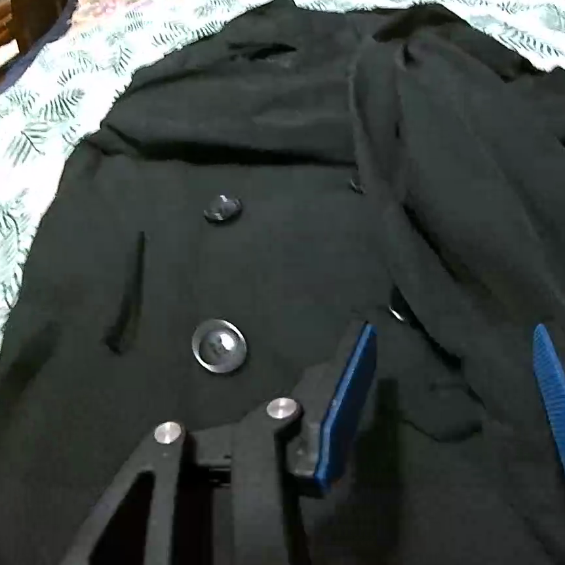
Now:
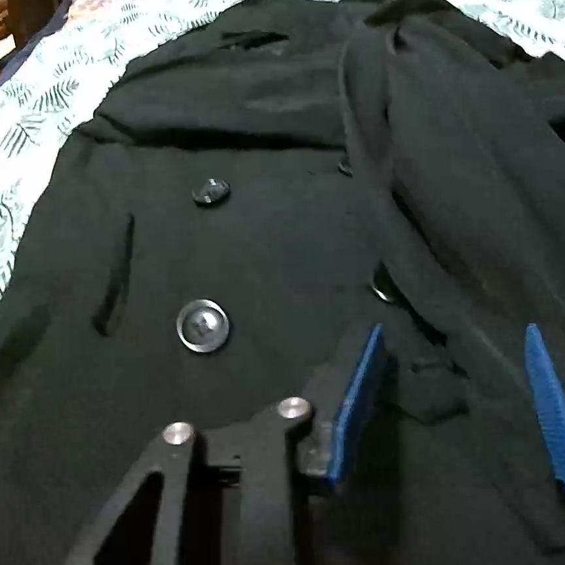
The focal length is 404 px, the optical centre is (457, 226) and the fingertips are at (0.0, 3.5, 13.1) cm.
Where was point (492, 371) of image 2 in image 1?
[502, 382]
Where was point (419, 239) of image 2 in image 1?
[434, 261]
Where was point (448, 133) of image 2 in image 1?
[462, 154]
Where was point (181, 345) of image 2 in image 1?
[197, 364]
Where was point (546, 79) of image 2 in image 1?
[555, 95]
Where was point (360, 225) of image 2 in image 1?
[372, 245]
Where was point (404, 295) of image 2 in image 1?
[419, 318]
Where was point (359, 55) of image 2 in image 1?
[368, 70]
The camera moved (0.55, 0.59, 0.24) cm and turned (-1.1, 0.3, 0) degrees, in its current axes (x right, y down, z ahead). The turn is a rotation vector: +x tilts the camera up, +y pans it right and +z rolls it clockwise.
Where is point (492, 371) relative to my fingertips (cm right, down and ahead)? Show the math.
Same point in image 1: (502, 382)
Lens distortion: too large to triangulate
Estimated depth ≈ 13.0 cm
Right of the camera ≈ 1.2 cm
Down from the camera ≈ 4.9 cm
From the fingertips = (right, down, depth) - fingertips = (1.2, 4.9, 13.0) - (0.0, 3.5, 13.1) = (1.2, 1.4, -0.1) cm
Between the fingers? maybe
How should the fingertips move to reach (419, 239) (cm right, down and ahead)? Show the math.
Same point in image 1: (434, 261)
Lens distortion: small
With the camera's turn undone = (434, 261) rotated by (1.1, -0.3, 0) degrees = (432, 253)
Disparity in y = 253 - 239 = 14 px
Pixels from centre = 253 - 226 = 27 px
Depth = (focal length · move down - pixels from centre · move ahead) / disparity = (404 · 0.59 - 27 · 0.24) / 14 = (238.36 - 6.48) / 14 = 231.88 / 14 = 16.6 cm
Right of the camera = (x - centre x) · depth / focal length = (419 - 457) · 16.6 / 404 = -1.6 cm
Down from the camera = (y - centre y) · depth / focal length = (239 - 226) · 16.6 / 404 = 0.5 cm
From the fingertips = (right, down, depth) - fingertips = (-1.6, 0.5, 16.6) - (0.0, 3.5, 13.1) = (-1.6, -3.0, 3.5) cm
Between the fingers? no
